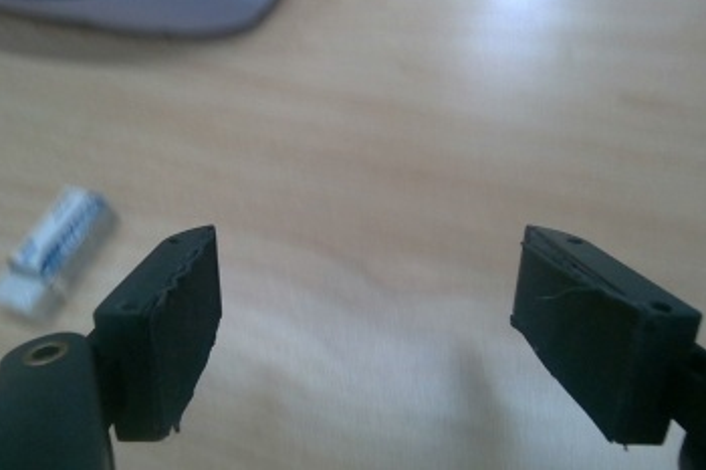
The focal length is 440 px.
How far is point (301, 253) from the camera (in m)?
0.147
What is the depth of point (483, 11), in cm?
21.5
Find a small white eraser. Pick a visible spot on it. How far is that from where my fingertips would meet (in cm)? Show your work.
Where the fingertips would meet: pixel (364, 253), depth ≈ 11.2 cm
Small white eraser: pixel (73, 226), depth ≈ 14.5 cm
Ahead = object depth - fingertip depth = 14.5 - 11.2 = 3.3 cm
Right of the fingertips ≈ -9.4 cm
Down from the fingertips ≈ -0.7 cm
Distance = sqrt(ahead^2 + right^2 + down^2) = sqrt(3.3^2 + (-9.4)^2 + (-0.7)^2) = 10.0 cm
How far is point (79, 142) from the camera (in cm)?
18.3
